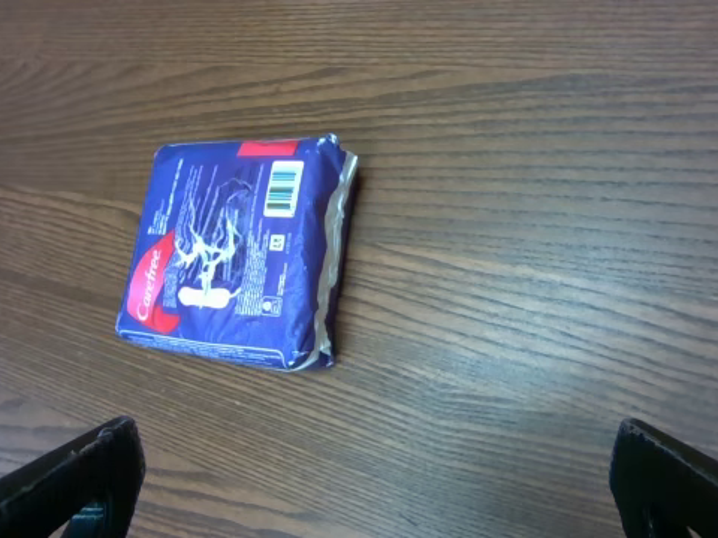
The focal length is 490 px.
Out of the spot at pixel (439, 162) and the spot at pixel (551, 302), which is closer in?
the spot at pixel (551, 302)
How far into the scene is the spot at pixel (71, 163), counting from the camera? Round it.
approx. 41 cm
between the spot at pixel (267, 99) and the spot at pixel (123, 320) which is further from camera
the spot at pixel (267, 99)
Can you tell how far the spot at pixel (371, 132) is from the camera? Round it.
approx. 32 cm
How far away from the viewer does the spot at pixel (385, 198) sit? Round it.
approx. 31 cm
